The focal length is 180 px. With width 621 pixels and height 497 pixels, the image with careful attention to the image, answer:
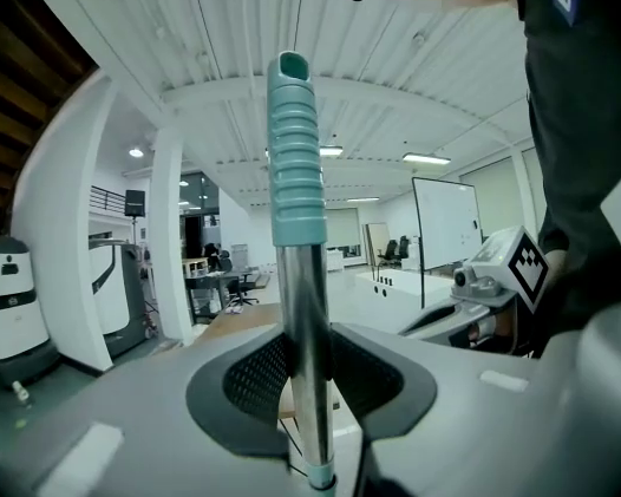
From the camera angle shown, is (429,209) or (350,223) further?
(350,223)

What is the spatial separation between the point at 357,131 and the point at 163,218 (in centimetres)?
285.8

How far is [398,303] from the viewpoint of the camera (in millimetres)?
1888

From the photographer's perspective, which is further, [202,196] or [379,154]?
[202,196]

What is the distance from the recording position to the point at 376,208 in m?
5.582

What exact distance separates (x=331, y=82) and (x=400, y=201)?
187.30 inches

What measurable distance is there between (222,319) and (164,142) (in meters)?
1.929

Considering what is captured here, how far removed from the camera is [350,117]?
2074 millimetres

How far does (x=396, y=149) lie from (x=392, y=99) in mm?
1678

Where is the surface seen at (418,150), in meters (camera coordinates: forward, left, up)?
(2.931, -2.169, 1.929)

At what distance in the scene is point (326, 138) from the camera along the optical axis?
2577 millimetres

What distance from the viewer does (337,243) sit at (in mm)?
5922

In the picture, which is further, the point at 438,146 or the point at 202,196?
the point at 202,196

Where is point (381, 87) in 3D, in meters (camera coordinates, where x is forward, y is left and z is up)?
(1.445, -0.800, 1.756)

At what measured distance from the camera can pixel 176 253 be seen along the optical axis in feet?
5.175

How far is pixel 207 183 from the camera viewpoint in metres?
5.761

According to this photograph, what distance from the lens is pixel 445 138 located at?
2.420 m
